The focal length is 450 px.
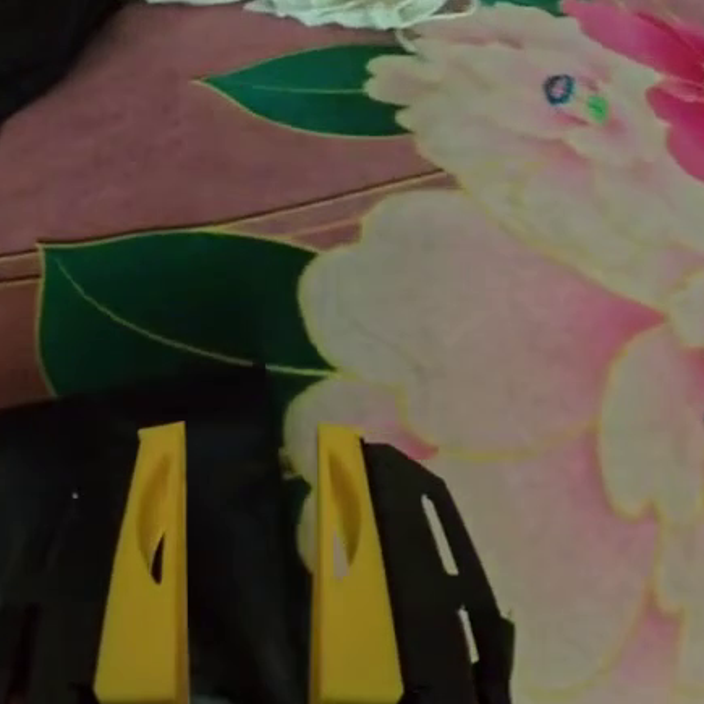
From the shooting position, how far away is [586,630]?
0.663 ft

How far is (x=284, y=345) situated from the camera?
0.250 metres

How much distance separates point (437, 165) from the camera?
1.055 ft

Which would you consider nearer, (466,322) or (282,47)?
(466,322)

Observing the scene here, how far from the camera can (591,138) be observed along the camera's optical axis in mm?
360

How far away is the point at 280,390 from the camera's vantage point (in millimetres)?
239

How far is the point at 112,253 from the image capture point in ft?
0.883

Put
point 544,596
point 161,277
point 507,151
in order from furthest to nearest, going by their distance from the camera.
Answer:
1. point 507,151
2. point 161,277
3. point 544,596

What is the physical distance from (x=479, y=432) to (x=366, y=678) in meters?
0.195

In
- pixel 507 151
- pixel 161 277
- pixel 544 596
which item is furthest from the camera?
pixel 507 151

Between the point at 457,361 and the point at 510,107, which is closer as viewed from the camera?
the point at 457,361

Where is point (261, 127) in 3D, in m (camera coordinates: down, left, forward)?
(-0.173, 0.061, 0.326)

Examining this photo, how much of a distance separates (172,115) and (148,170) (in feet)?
0.217

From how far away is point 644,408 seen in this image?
0.259 meters

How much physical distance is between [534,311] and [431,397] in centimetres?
9.2

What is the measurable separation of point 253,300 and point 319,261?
1.86 inches

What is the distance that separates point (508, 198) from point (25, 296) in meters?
0.339

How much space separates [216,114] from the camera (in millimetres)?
332

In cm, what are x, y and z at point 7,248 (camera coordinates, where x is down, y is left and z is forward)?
(-8.8, 24.5, 26.9)

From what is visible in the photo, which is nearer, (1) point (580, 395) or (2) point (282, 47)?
(1) point (580, 395)

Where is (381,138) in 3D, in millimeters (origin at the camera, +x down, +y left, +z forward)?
(-159, -27, 329)

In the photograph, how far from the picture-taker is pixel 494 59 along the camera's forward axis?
39.8 centimetres

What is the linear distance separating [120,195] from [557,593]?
1.216 ft
